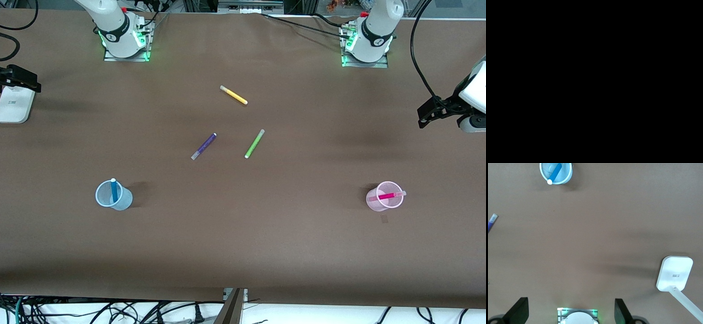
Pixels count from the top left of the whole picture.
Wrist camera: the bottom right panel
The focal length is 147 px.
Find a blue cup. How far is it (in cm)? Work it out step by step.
Pixel: (568, 176)
Edge pixels: (539, 170), (572, 170)
Span in pixels = 572 − 539 = 33 px
Real span ≈ 9.4 cm
Depth = focal length × real span / span in pixels = 147 × 9.4 / 33 = 41.9 cm
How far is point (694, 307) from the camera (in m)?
0.508
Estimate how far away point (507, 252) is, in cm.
61.2
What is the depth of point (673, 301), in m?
0.685
